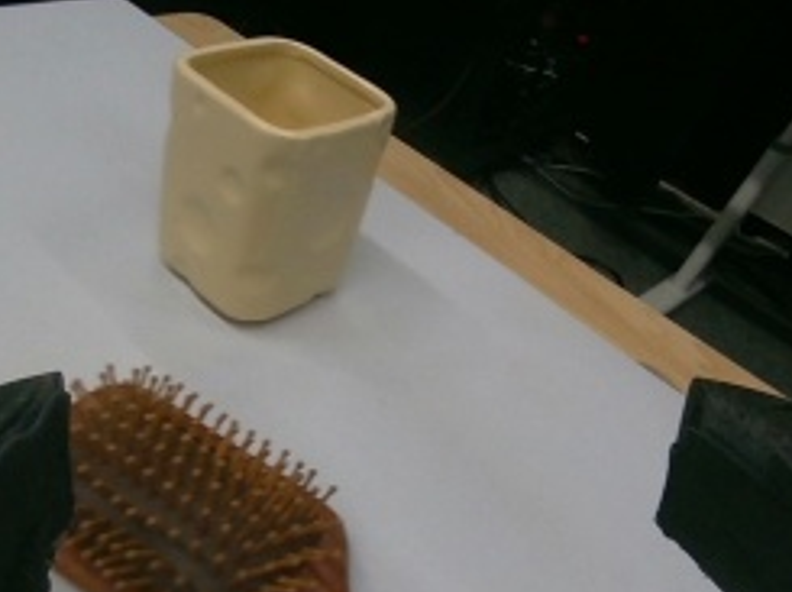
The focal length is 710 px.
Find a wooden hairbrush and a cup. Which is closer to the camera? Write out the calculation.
Wooden hairbrush: pixel (205, 545), depth ≈ 24.0 cm
Cup: pixel (256, 195), depth ≈ 30.0 cm
Depths: 24.0 < 30.0
Closer to the camera: wooden hairbrush
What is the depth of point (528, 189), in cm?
187.3
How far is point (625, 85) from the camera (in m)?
1.678
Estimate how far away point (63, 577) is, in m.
0.250
